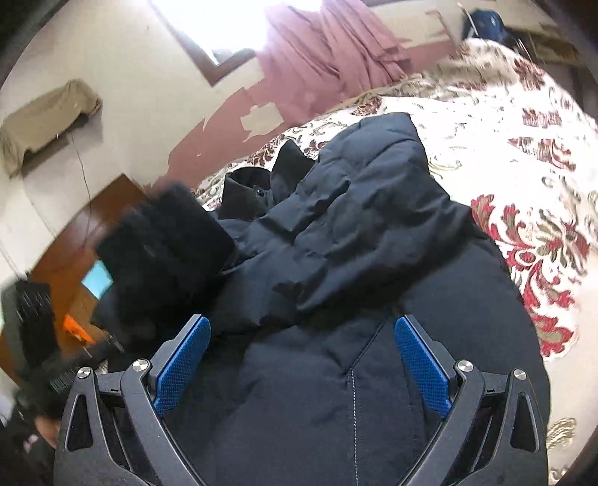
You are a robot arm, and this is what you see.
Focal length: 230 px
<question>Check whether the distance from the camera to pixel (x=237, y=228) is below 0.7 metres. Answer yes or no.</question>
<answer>Yes.</answer>
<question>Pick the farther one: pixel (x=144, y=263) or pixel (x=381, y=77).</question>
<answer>Pixel (x=381, y=77).</answer>
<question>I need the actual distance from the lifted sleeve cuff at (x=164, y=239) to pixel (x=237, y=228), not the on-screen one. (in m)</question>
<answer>0.216 metres.</answer>
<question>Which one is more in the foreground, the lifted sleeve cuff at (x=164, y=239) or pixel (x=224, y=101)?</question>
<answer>The lifted sleeve cuff at (x=164, y=239).</answer>
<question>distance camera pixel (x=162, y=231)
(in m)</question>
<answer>0.180 metres.</answer>
